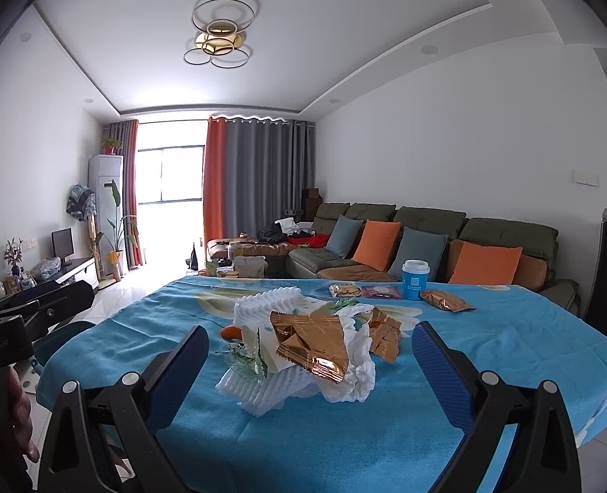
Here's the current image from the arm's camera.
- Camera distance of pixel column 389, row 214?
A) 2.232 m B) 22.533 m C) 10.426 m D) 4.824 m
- A)
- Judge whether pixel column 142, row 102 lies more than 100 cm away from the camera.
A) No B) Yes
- B)
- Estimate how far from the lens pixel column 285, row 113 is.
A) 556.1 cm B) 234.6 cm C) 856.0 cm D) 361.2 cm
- D)
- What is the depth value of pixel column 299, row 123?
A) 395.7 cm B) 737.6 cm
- A)
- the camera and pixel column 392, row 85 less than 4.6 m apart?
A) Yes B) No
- A)
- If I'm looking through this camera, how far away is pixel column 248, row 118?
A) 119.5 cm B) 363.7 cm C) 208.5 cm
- B)
